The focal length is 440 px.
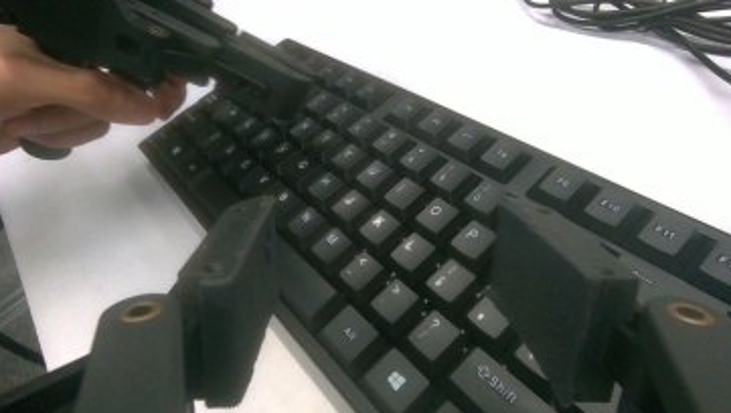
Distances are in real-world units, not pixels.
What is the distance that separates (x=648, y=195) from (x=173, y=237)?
9.08 inches

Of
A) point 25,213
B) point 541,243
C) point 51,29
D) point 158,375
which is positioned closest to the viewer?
point 158,375

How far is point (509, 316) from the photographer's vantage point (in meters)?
0.097

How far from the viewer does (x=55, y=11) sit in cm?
15.8

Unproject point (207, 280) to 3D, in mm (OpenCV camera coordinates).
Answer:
(-24, 11, 67)

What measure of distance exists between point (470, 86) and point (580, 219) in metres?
0.123

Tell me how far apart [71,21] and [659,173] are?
0.248 m

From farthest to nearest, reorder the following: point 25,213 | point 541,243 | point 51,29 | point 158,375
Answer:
point 25,213
point 51,29
point 541,243
point 158,375

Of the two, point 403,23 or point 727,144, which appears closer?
point 727,144

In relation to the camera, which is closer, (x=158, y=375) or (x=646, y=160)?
(x=158, y=375)

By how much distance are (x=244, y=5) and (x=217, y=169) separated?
0.250m

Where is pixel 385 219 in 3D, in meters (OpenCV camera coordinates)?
(0.008, 0.005, 0.185)

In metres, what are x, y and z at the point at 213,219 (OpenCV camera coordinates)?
(-0.076, 0.007, 0.217)

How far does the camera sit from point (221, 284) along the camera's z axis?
0.067 m

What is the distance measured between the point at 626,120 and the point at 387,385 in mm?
173

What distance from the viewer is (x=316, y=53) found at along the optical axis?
287 mm

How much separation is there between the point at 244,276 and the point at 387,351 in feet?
0.304

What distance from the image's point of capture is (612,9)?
0.893 feet

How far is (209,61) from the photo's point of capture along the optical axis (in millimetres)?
180

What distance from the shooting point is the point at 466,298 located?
156mm

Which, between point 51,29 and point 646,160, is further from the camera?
point 646,160

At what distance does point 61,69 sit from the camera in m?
0.186

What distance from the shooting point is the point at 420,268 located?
167 mm
